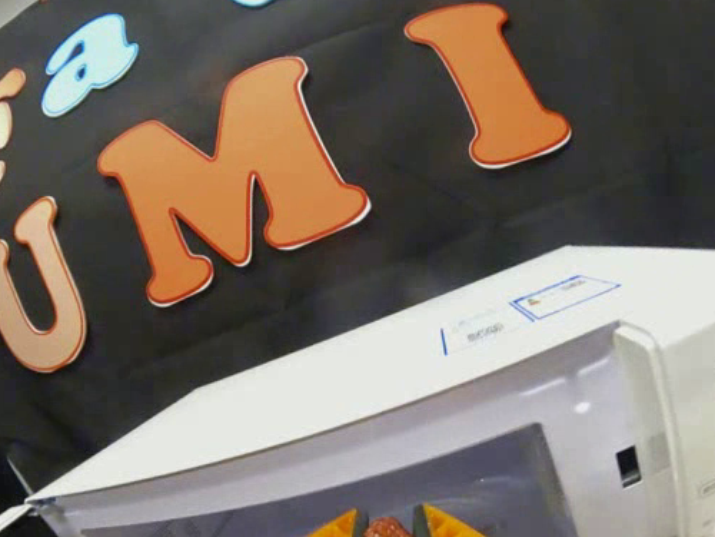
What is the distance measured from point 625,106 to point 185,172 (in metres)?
0.63

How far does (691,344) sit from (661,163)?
1.851ft

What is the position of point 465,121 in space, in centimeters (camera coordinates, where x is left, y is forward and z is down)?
(-13.8, 55.8, -22.2)

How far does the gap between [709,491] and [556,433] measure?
0.249 ft

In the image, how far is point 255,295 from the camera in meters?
0.59

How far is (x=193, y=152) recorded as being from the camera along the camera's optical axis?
0.59 metres

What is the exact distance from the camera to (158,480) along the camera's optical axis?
17.9cm

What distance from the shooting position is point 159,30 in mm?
596

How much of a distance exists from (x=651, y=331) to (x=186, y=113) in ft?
2.10

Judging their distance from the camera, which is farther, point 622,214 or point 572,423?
point 622,214

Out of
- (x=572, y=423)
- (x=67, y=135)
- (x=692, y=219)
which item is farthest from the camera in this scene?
(x=67, y=135)

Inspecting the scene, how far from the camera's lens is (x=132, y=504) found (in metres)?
0.18

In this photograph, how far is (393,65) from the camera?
562mm

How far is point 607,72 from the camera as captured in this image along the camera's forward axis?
0.54 m

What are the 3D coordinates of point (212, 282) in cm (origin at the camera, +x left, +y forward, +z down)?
(19.8, 59.6, 1.9)

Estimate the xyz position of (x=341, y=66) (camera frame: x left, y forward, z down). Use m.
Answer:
(0.026, 0.567, -0.315)

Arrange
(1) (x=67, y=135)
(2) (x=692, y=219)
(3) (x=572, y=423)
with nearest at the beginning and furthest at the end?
(3) (x=572, y=423) < (2) (x=692, y=219) < (1) (x=67, y=135)

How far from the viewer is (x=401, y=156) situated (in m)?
0.57

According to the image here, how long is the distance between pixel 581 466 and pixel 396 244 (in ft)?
1.45

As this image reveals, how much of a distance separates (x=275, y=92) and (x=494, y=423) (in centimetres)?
56.5

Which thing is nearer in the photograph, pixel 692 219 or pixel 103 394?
pixel 692 219

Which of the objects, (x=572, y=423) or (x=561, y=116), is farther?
(x=561, y=116)

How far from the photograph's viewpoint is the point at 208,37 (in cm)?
58.6
